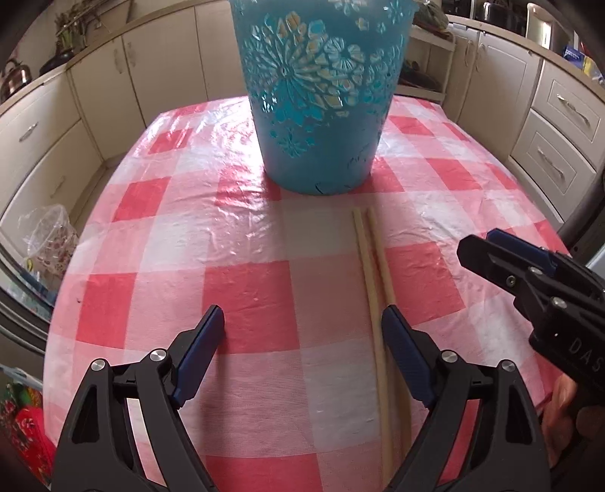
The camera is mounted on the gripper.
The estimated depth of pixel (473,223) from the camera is 6.6 inches.
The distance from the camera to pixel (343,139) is 5.5 inches.
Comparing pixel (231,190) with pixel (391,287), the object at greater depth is pixel (231,190).
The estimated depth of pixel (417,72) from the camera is 30.4 inches.
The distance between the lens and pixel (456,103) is 29.5 inches.
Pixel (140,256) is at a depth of 5.7 inches.
